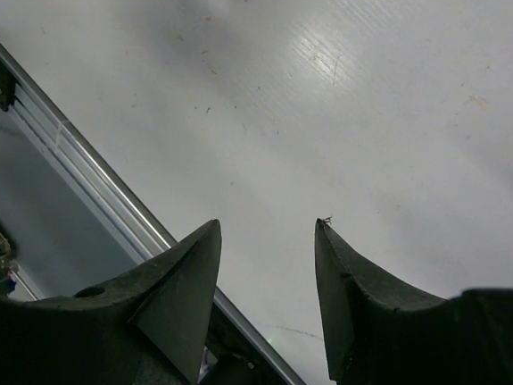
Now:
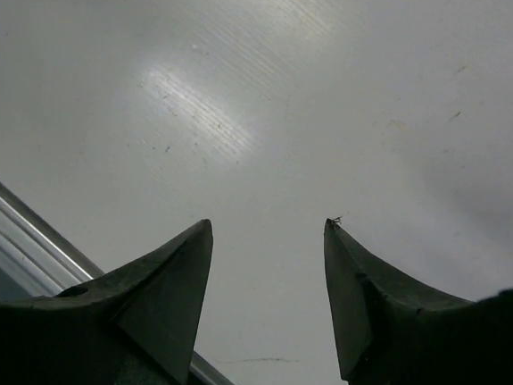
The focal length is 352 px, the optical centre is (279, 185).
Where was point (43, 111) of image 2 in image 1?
[98, 62]
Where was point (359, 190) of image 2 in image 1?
[416, 180]
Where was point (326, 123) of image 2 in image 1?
[382, 94]
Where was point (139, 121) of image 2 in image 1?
[181, 78]
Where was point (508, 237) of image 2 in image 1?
out of view
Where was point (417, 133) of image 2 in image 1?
[507, 116]
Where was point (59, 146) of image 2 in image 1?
[114, 98]
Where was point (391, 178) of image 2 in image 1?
[460, 170]
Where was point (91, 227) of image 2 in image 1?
[145, 180]
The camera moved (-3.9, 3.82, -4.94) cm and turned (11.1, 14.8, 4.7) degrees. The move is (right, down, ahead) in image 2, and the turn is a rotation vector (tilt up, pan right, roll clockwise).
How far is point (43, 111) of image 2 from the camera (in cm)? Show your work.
In image 1: (98, 62)
Lens distortion: small
With the camera's turn undone = (98, 62) rotated by (-11.1, -14.8, -4.7) degrees = (-33, 140)
Shift in x = -33 - 43 = -76 px
Pixels from centre = -33 - 279 = -312 px
Depth = (focal length × move right - pixels from centre × move ahead) / shift = (352 × (-3.9) - (-312) × (-4.94)) / (-76) = (-1372.8 - 1541.28) / (-76) = -2914.08 / (-76) = 38.3 cm
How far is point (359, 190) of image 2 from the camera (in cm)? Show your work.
In image 1: (416, 180)
Lens distortion: small
With the camera's turn undone = (416, 180) rotated by (-11.1, -14.8, -4.7) degrees = (322, 240)
Shift in y = 240 - 190 = 50 px
Pixels from centre = 240 - 185 = 55 px
Depth = (focal length × move down - pixels from centre × move ahead) / shift = (352 × 3.82 - 55 × (-4.94)) / 50 = (1344.64 - (-271.7)) / 50 = 1616.34 / 50 = 32.3 cm
